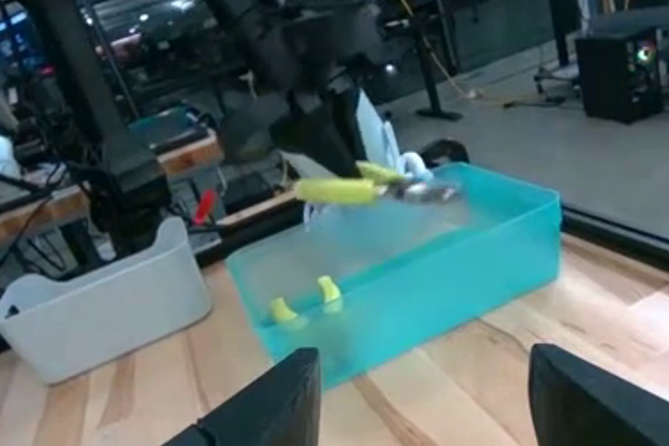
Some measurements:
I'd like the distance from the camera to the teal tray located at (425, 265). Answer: 0.416 m
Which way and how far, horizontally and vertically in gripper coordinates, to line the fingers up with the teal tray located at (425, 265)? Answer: Right: 0.021 m, down: 0.081 m
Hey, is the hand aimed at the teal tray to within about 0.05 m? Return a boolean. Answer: False
